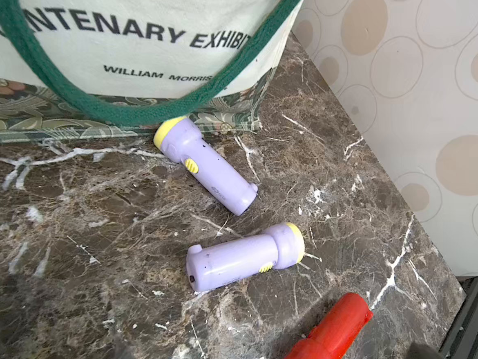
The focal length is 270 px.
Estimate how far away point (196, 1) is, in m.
0.148
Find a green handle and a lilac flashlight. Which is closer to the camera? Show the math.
Green handle: pixel (45, 70), depth ≈ 14.2 cm
Lilac flashlight: pixel (225, 263), depth ≈ 25.2 cm
Comparison: 14.2 < 25.2
Answer: green handle
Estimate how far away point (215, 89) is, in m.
0.219
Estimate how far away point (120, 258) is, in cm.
24.4
